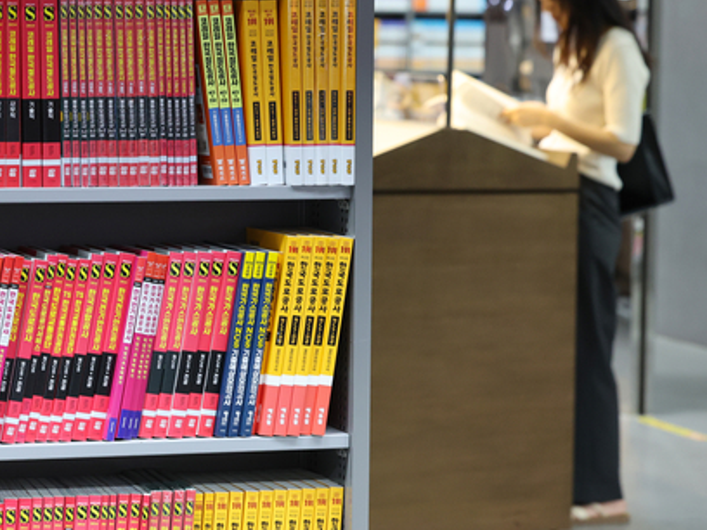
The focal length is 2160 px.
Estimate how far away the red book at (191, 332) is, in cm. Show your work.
Edge pixels: (206, 249), (174, 438)
Real size ~ 25.1 cm
Size in the image = sqrt((206 - 174)**2 + (438 - 249)**2) = 192 px
Depth = focal length * real size / size in the image = 2160 * 25.1 / 192 = 282.4 cm
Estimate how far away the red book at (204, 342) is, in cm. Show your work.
Edge pixels: (220, 249), (189, 436)
Real size ~ 25.0 cm
Size in the image = sqrt((220 - 189)**2 + (436 - 249)**2) = 190 px
Depth = focal length * real size / size in the image = 2160 * 25.0 / 190 = 284.2 cm
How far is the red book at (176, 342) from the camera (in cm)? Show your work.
Edge pixels: (191, 250), (159, 438)
Real size ~ 25.0 cm
Size in the image = sqrt((191 - 159)**2 + (438 - 250)**2) = 191 px
Depth = focal length * real size / size in the image = 2160 * 25.0 / 191 = 282.7 cm
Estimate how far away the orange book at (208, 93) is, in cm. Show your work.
Edge pixels: (200, 0), (214, 185)
Real size ~ 24.5 cm
Size in the image = sqrt((214 - 200)**2 + (185 - 0)**2) = 186 px
Depth = focal length * real size / size in the image = 2160 * 24.5 / 186 = 284.5 cm
